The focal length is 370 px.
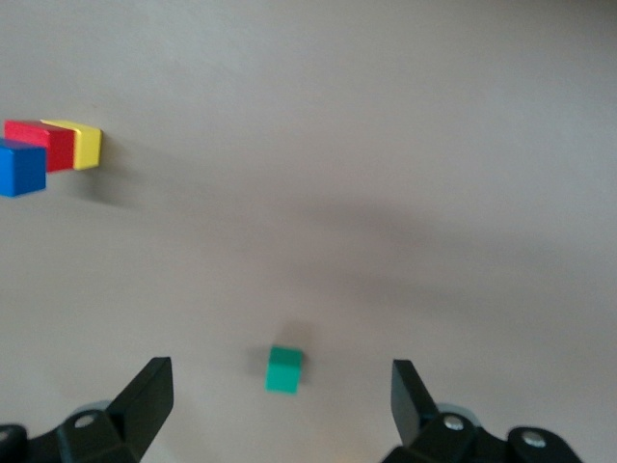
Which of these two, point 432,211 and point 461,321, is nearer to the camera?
point 432,211

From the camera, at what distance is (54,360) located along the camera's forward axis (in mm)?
604

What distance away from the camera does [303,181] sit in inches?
20.42

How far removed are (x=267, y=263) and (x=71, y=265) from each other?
0.295m

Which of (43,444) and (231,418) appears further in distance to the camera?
(231,418)

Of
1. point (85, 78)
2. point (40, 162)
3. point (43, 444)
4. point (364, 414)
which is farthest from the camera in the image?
point (364, 414)

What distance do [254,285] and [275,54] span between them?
0.322 m

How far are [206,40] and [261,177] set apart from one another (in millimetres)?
184

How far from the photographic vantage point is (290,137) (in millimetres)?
501

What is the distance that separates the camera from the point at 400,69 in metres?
0.476

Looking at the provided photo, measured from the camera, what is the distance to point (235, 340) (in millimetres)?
593

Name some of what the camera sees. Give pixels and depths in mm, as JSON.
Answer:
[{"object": "blue block", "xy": [21, 167], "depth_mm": 382}]

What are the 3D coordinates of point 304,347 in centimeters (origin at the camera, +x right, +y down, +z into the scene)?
(-1.1, 18.4, 59.7)

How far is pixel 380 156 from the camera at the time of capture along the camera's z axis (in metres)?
0.508

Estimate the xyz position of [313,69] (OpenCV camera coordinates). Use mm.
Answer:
(4, -209, 476)

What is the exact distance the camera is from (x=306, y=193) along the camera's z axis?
52.3 cm

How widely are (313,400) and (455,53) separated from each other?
56.4 cm

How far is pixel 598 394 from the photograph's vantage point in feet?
2.042
